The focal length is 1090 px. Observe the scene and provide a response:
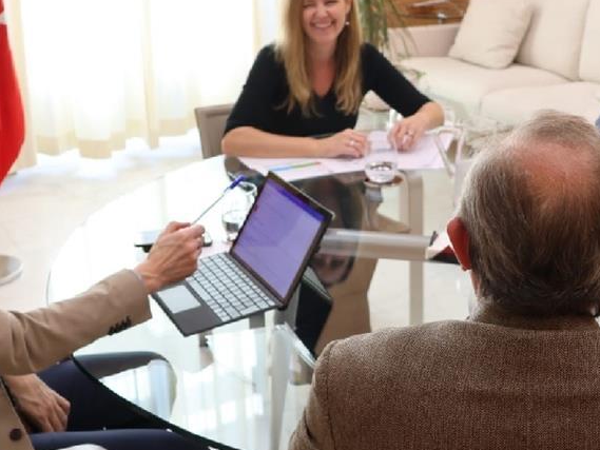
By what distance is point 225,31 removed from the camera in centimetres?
579

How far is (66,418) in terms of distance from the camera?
2224 mm

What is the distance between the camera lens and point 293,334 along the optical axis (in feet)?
7.02

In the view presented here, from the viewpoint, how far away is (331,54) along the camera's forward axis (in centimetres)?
330

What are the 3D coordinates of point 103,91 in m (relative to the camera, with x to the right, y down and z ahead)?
(-0.96, -0.67, 5.55)

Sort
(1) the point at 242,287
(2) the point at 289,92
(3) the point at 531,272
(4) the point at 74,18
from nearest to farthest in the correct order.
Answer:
(3) the point at 531,272
(1) the point at 242,287
(2) the point at 289,92
(4) the point at 74,18

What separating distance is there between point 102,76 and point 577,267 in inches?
181

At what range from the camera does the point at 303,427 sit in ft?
4.38

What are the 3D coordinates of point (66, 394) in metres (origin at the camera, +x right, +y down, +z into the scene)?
(-0.47, 0.34, 2.32)

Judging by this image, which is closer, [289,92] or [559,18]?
[289,92]

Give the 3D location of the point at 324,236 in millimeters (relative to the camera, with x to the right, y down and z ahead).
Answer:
(55, 26, 2443)

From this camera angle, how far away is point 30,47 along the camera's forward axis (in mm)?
5372

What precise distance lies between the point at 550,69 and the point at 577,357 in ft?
14.8

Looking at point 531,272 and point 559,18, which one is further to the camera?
point 559,18

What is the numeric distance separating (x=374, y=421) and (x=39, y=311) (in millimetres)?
890

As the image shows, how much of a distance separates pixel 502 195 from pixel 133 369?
102cm

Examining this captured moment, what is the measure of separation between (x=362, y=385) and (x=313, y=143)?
1811mm

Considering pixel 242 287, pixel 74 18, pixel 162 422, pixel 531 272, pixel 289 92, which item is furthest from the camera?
pixel 74 18

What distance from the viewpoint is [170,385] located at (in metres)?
2.00

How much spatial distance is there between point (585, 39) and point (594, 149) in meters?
4.25

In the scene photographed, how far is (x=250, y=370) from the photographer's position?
2033 mm

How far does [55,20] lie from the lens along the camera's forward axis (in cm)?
538

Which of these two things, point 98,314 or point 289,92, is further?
point 289,92
